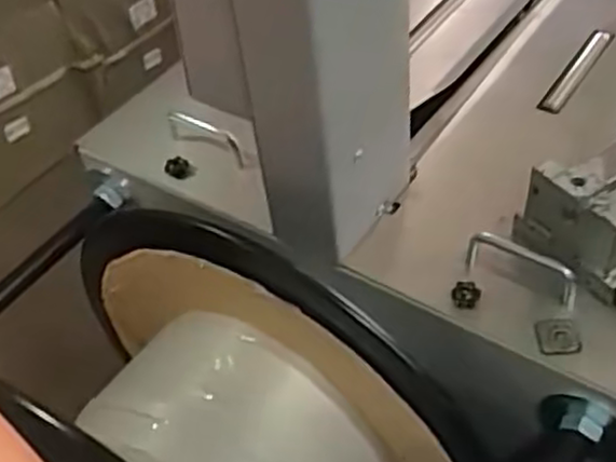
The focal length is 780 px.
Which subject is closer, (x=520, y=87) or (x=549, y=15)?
(x=520, y=87)

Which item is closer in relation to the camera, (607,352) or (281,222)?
(607,352)

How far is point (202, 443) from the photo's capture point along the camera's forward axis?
23.63 inches

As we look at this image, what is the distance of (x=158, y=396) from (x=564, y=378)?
31.2 cm

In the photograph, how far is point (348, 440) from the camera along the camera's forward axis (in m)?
0.63

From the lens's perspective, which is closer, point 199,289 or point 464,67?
point 199,289

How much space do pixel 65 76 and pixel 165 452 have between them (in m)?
1.52

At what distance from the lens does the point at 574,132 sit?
776 mm

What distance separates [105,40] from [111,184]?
1297 mm

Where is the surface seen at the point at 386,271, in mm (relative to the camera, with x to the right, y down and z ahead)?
(67, 34, 657)

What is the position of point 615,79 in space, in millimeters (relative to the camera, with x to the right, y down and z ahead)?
(336, -166, 832)

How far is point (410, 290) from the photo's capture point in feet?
2.10

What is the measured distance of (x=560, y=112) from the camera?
80.5cm

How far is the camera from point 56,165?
1.95m

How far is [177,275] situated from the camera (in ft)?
2.14

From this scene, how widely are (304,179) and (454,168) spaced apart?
0.623 feet

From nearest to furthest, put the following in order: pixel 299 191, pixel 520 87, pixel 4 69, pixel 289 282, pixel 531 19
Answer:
pixel 289 282 → pixel 299 191 → pixel 520 87 → pixel 531 19 → pixel 4 69

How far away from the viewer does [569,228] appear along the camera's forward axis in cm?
62.4

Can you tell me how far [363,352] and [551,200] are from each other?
203 millimetres

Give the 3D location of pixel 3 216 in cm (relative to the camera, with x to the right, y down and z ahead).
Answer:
(-71.6, -3.4, 187.0)

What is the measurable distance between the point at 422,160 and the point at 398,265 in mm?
146

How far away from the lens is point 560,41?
900mm

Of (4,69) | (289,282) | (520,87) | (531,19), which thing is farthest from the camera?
(4,69)
